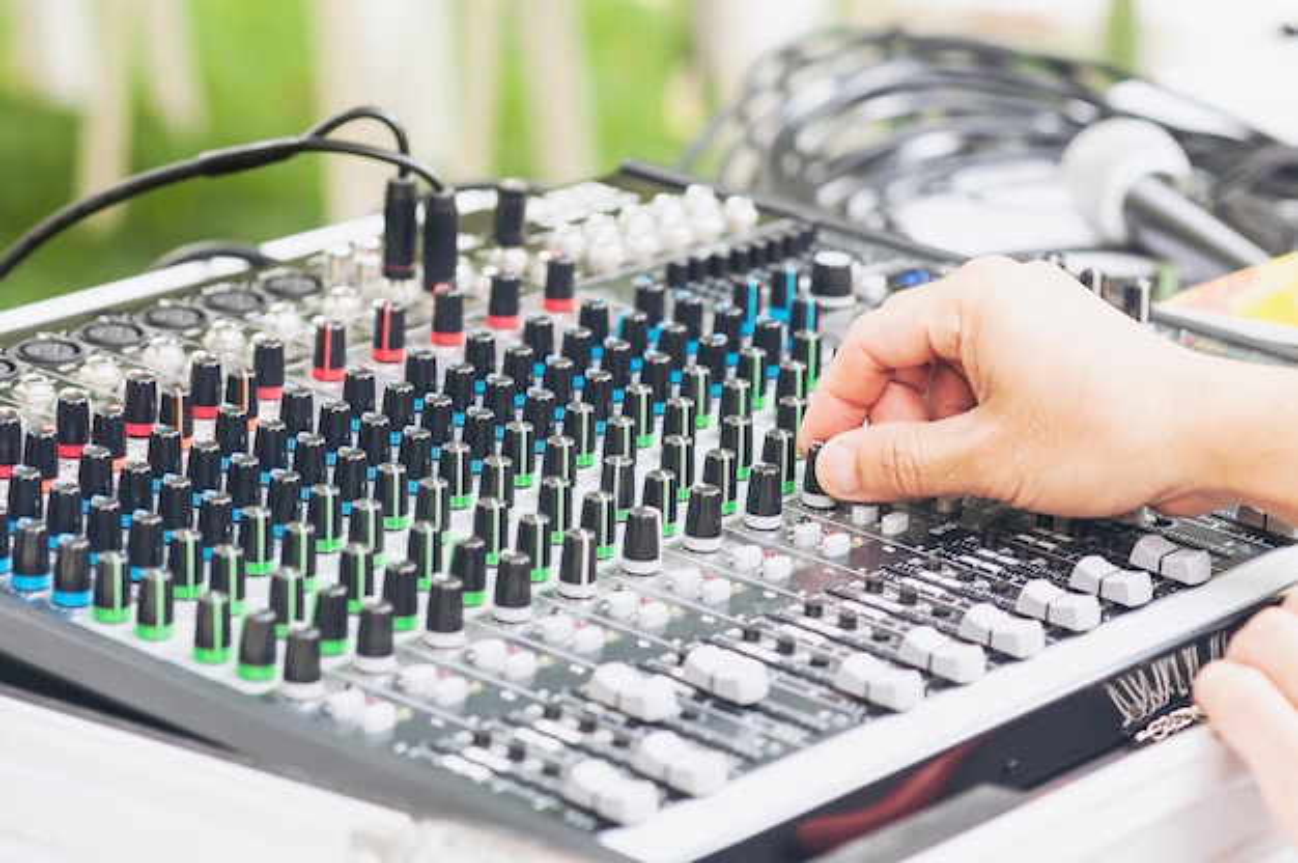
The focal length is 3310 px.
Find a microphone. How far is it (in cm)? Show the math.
Location: (1147, 191)
Opposite edges: (1070, 142), (1253, 264)
Apparent size = sqrt((1253 - 1070)^2 + (264 - 142)^2) = 220 px
True size: about 11.0 cm
Distance = focal length * true size / apparent size = 3310 * 11.0 / 220 = 165.5 cm
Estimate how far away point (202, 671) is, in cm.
108.6
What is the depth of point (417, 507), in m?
1.166
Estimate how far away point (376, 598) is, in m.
1.117
